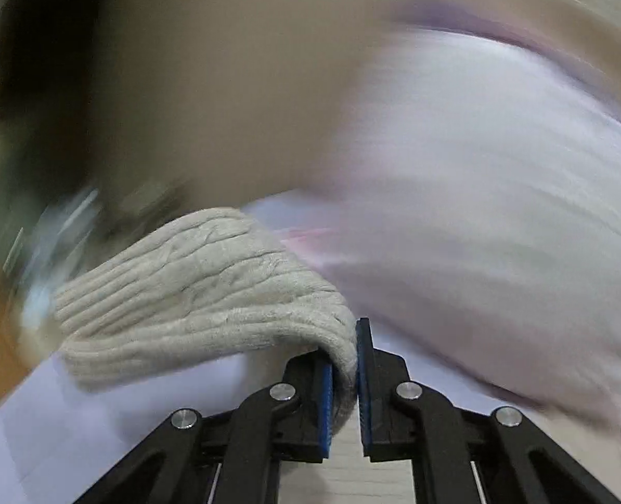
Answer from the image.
Give me the range from the camera to pixel x=553, y=411. Measure in cm. Digits only. Answer: 24
Pick the farther one: pixel x=286, y=410 or pixel x=218, y=117. Answer: pixel x=218, y=117
Find the distance between pixel x=194, y=36 and the camera. Measure in cm. Digits only. Answer: 44
Does pixel x=141, y=29 appear deeper in the image than pixel x=571, y=422? Answer: Yes.
How far is it from pixel x=553, y=411 over to pixel x=548, y=182 (cm)? Digits only. Answer: 24
Along the viewing direction, how far away is pixel x=548, y=182 (cm)? Digits only. Answer: 21
Estimate how far pixel x=571, y=422 lies from pixel x=194, y=36 in the physical scene. Measure in cm. Digits only. Answer: 78
